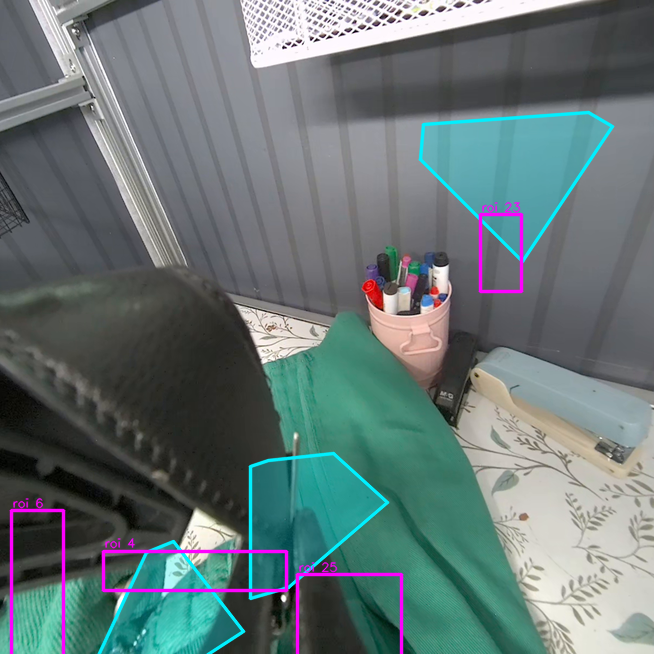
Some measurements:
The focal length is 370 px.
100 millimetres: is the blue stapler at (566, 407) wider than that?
no
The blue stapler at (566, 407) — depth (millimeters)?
345 millimetres
